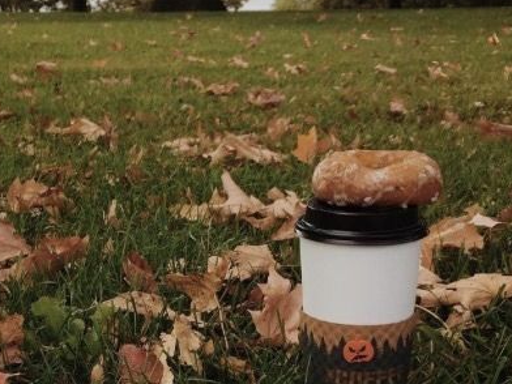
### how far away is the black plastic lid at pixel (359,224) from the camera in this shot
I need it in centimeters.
Maybe 86.5cm.

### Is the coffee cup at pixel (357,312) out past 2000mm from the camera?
No.

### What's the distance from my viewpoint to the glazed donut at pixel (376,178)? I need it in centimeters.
Around 85.7cm.

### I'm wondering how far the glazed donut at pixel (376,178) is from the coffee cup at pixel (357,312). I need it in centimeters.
Straight line: 9.1cm.

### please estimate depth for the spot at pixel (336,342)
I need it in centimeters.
91.0cm, roughly.

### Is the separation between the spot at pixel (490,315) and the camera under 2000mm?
Yes.

